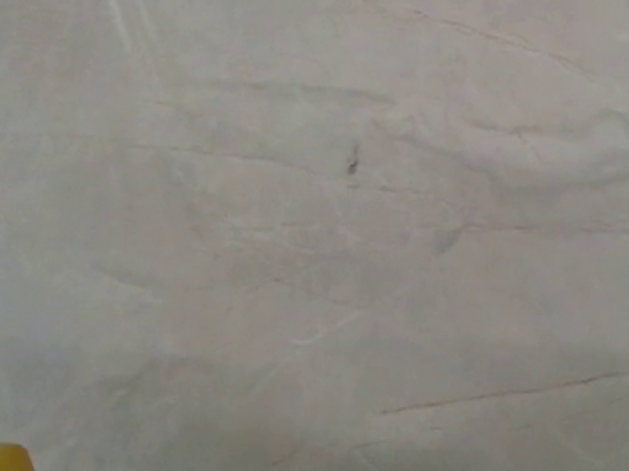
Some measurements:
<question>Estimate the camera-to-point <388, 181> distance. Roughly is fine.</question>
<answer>21 cm</answer>
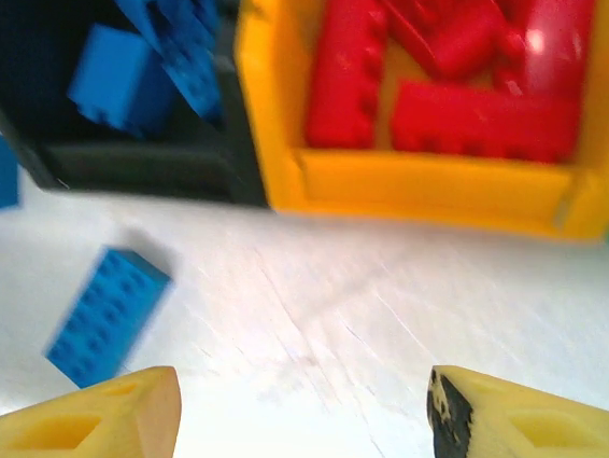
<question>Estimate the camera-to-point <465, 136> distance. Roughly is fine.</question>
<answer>16 cm</answer>
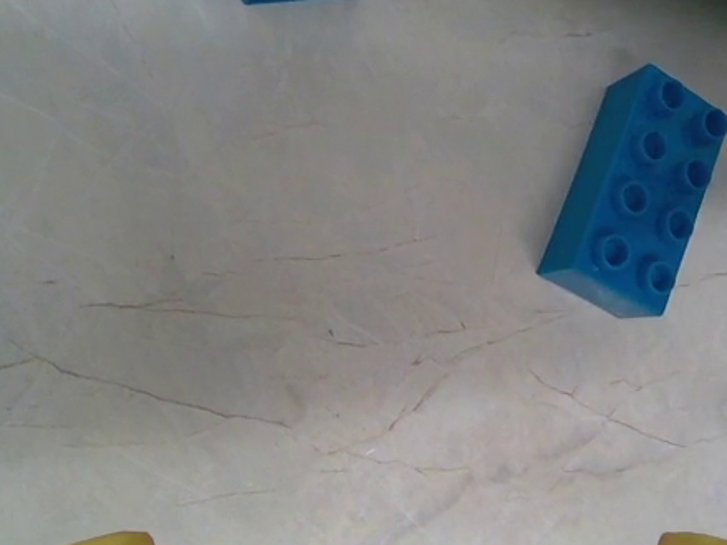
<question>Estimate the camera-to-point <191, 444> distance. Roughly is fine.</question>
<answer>16 cm</answer>
